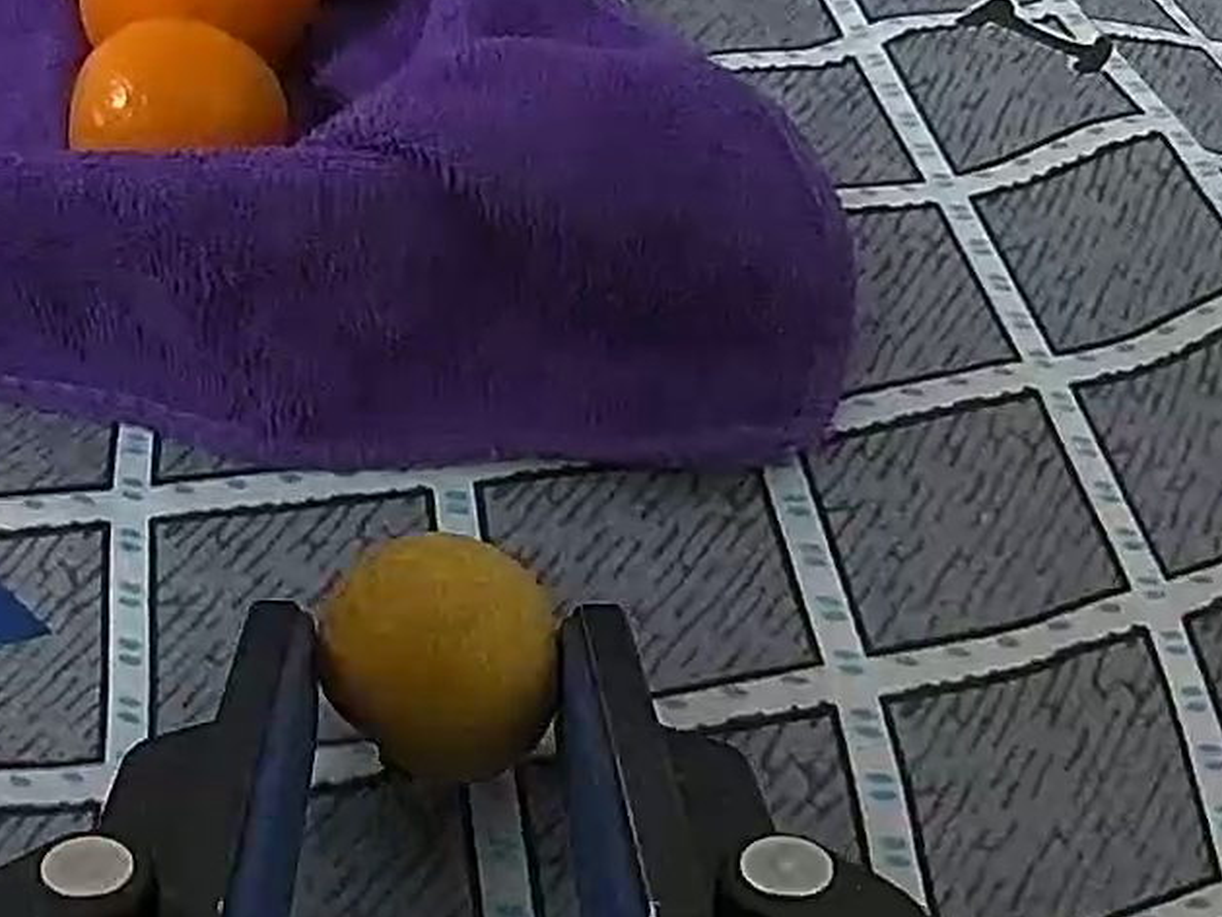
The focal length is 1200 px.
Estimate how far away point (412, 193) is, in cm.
14.0
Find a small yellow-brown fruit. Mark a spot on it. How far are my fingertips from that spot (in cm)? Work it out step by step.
Where the fingertips would meet: at (444, 667), depth ≈ 12.9 cm
Small yellow-brown fruit: at (438, 630), depth ≈ 11.2 cm
Forward = object depth - fingertip depth = 11.2 - 12.9 = -1.7 cm
Right of the fingertips ≈ -0.1 cm
Down from the fingertips ≈ -0.9 cm
Total distance = sqrt(forward^2 + right^2 + down^2) = sqrt((-1.7)^2 + (-0.1)^2 + (-0.9)^2) = 1.9 cm
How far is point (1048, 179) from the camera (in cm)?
17.5
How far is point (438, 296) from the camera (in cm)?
14.5
